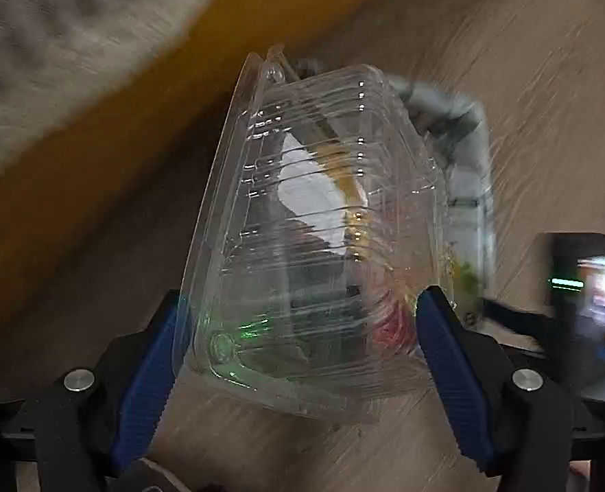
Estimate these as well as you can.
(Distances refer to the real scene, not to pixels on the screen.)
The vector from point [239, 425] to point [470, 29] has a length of 750 mm.
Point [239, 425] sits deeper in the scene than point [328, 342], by 377 mm.
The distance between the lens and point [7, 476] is 57 mm.
